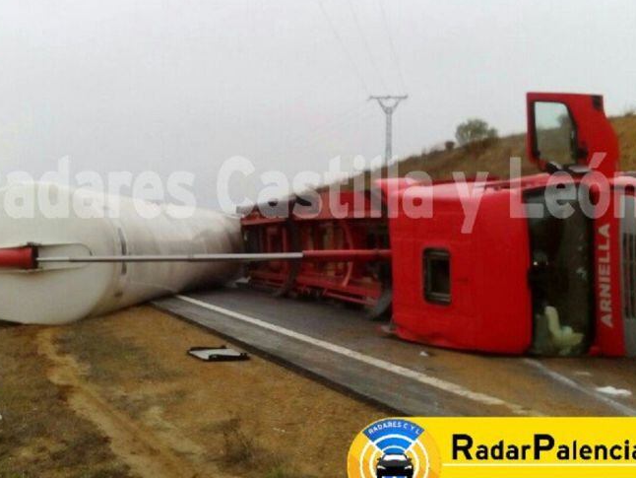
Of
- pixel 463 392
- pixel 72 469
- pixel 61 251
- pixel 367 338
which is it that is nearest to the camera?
pixel 72 469

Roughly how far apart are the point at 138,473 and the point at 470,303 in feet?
11.0

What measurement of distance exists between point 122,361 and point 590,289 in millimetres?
3866

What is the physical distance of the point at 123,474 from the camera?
13.8 ft

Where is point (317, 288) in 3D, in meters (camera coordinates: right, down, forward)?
(-0.01, 0.66, 11.47)

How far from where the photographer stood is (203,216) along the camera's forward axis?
14597 millimetres

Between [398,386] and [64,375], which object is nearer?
[398,386]

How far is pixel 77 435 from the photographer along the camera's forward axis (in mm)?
4923

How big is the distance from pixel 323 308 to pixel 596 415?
5.79m

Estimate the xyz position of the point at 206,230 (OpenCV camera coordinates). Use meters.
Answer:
(-1.84, -0.15, 13.99)

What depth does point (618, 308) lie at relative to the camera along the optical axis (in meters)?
6.54

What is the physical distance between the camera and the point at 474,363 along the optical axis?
21.3 ft

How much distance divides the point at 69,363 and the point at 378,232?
13.3ft

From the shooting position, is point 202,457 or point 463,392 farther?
point 463,392

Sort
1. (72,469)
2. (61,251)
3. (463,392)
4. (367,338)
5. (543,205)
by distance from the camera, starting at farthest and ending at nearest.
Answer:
(61,251)
(367,338)
(543,205)
(463,392)
(72,469)

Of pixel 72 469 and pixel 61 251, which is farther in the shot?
pixel 61 251

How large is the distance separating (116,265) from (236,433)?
5.38 meters

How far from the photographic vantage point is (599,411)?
5.04 meters

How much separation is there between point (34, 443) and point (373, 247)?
5.92 metres

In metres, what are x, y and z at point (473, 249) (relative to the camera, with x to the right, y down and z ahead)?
(1.21, 0.08, 6.67)

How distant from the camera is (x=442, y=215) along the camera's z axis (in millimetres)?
6962

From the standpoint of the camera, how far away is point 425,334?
7.30 m

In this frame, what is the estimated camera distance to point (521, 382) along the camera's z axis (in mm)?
5809
